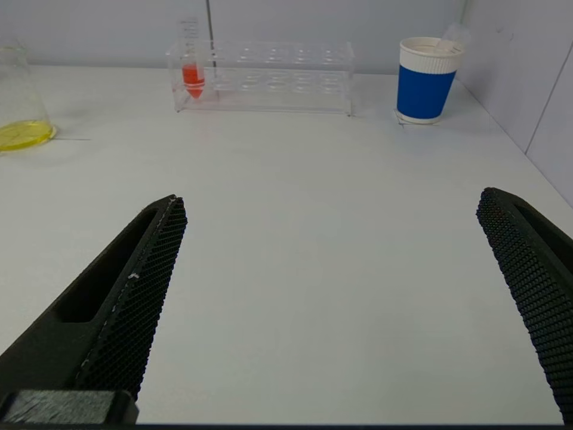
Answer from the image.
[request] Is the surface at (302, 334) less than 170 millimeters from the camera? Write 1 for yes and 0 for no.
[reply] 0
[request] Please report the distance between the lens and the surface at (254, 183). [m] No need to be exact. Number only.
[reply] 0.39
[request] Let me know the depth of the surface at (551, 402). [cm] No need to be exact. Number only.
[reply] 21
